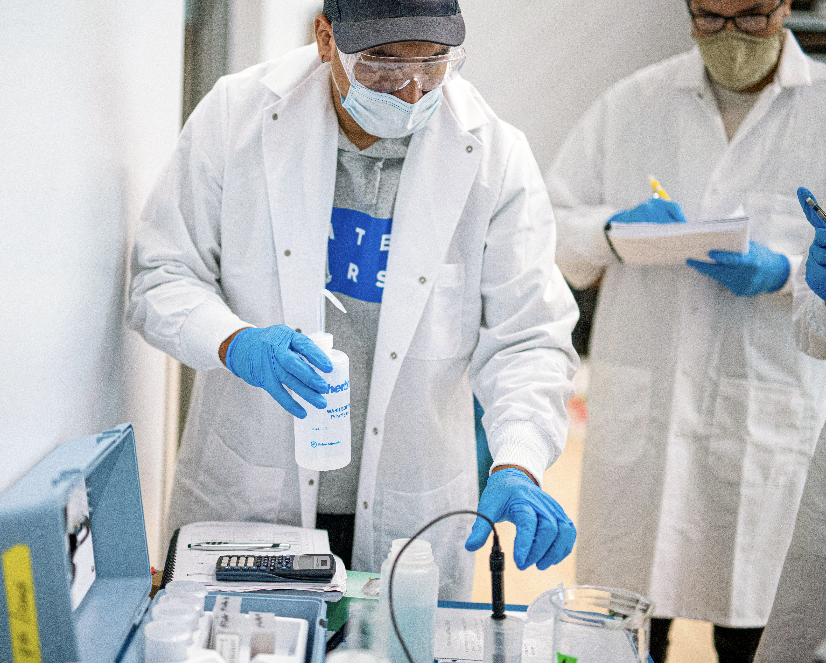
narrower than 5 centimetres, the blue nitrile glove at <528, 519>? (yes/no)
no
How long is the black pen at <238, 546> please? A rough figure will do. Spell it out.
fourteen centimetres
How wide should I open the fingers to get around the black pen at <238, 546>? A rough figure will do. Spell it out.
one centimetre
Tell me how wide the white plastic wash bottle at <334, 417> is. A rough figure will do. Spell it out.
seven centimetres
